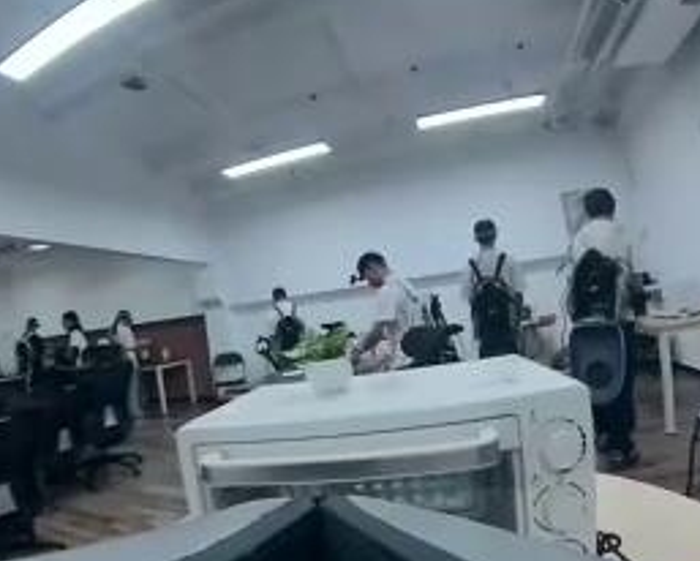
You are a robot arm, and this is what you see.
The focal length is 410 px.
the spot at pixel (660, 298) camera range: 2.72 m
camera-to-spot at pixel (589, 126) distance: 4.42 m
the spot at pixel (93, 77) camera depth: 2.92 m
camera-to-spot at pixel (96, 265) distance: 4.74 m
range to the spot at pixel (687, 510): 0.47 m
